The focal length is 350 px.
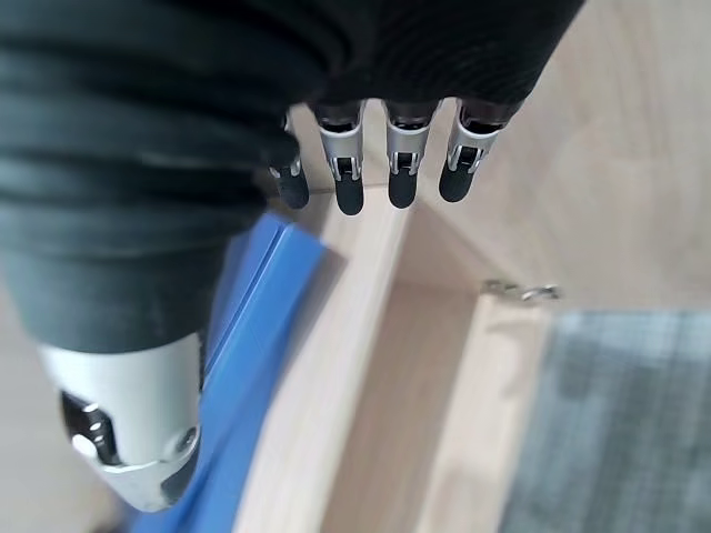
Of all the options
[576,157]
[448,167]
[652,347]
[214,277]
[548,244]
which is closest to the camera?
[214,277]

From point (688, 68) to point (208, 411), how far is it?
0.348 meters

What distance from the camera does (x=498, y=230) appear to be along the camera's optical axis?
1.139 feet

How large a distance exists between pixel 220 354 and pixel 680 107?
1.014 feet

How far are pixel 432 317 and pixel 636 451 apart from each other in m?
0.331

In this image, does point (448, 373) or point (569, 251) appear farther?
point (448, 373)

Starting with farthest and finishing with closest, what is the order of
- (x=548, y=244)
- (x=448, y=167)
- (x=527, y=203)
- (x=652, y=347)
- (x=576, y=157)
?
1. (x=652, y=347)
2. (x=548, y=244)
3. (x=527, y=203)
4. (x=576, y=157)
5. (x=448, y=167)

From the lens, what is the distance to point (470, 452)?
55.9 cm

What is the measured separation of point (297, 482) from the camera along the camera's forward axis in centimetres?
30.0

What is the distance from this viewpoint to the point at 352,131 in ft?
0.420

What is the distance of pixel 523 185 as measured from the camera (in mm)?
266

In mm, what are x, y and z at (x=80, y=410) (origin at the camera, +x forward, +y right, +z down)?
(63, -46, 23)

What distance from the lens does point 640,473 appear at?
0.465 metres

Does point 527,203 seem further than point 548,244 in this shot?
No

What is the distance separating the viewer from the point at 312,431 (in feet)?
0.972

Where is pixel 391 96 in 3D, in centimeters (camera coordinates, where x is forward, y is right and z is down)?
(7.7, 1.2, -4.1)

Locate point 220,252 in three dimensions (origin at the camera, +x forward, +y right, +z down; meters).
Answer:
(0.062, -0.021, -0.006)

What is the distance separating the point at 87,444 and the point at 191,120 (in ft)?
0.206

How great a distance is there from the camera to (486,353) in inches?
22.73

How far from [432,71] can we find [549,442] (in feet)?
2.072

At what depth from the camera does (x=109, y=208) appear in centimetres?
4.7

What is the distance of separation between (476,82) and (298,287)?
222 mm

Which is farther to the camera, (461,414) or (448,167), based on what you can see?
(461,414)
